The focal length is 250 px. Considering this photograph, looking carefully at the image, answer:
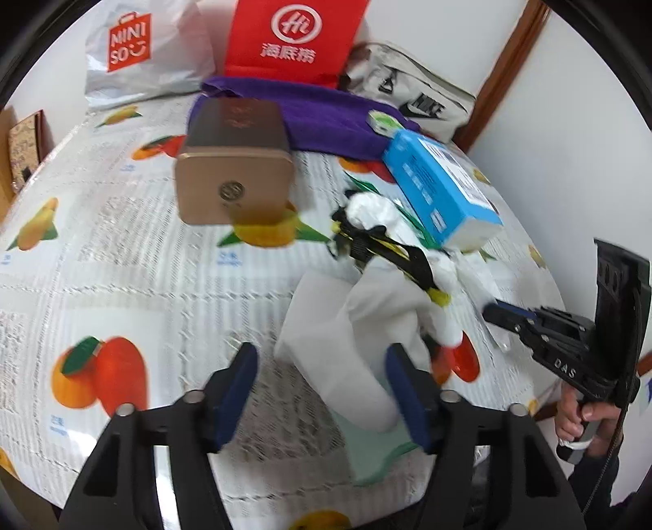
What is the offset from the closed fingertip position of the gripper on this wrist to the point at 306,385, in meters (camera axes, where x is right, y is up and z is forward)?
(-0.008, -0.023, 0.004)

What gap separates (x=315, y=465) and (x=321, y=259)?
5.51 inches

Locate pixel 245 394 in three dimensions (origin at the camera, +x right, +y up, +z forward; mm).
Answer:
(-30, -43, 87)

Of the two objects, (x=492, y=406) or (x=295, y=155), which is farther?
(x=295, y=155)

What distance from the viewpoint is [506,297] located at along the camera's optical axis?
0.805 ft

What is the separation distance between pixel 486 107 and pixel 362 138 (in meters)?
0.655

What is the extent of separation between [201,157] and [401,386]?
0.161 metres

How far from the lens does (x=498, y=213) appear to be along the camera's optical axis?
14.87 inches

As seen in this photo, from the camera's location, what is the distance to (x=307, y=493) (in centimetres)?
9.9

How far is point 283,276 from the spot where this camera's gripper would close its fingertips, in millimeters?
61

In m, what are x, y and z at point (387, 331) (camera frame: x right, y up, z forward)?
(0.033, -0.024, 0.121)

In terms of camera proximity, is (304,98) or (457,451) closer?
(457,451)

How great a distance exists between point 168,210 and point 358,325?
0.169 m

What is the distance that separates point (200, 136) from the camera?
0.437 feet

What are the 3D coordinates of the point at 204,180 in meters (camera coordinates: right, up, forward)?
(-0.077, 0.067, 0.141)

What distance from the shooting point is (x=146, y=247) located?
14.5 cm

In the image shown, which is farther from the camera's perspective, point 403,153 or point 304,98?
point 304,98

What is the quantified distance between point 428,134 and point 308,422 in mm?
630

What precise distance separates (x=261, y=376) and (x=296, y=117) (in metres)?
0.347

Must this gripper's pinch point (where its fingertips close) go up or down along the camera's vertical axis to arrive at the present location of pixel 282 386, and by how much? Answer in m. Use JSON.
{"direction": "down", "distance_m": 0.023}

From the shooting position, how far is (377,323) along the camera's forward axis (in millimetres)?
120

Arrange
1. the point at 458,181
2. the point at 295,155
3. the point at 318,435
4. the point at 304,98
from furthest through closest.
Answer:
1. the point at 304,98
2. the point at 295,155
3. the point at 458,181
4. the point at 318,435

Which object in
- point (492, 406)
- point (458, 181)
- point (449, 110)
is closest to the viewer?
point (492, 406)

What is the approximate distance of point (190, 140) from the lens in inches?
5.07

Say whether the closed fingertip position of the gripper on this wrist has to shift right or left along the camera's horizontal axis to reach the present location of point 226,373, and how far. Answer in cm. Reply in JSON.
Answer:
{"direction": "left", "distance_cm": 3.5}

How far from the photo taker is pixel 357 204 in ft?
0.481

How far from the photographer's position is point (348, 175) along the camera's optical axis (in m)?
0.265
